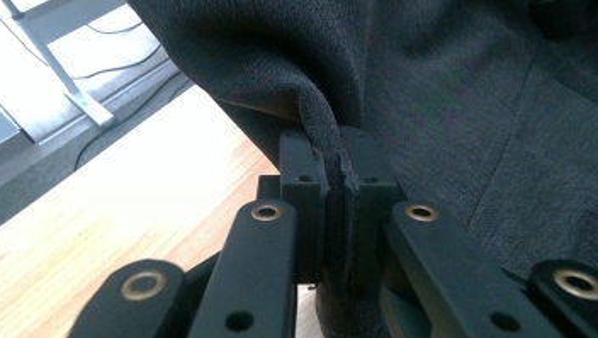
The spot at (102, 29) sits 205.9 centimeters from the camera.
Seen from the camera, the spot at (38, 257) lies further off than the spot at (248, 17) by about 21.3 centimeters.
The spot at (50, 7) lies at roughly 149.5 centimeters from the camera.
The spot at (177, 114) lies at roughly 40.9 centimeters from the camera.
The distance between the lens and the spot at (102, 34) is 205.5 centimeters.
Taking depth into account, the spot at (376, 196) and the spot at (177, 114) are 36.6 centimeters apart.
The distance from the spot at (38, 257) to the spot at (102, 34) is 212.3 centimeters.
The distance from the camera to the spot at (376, 196) is 8.3 centimeters.
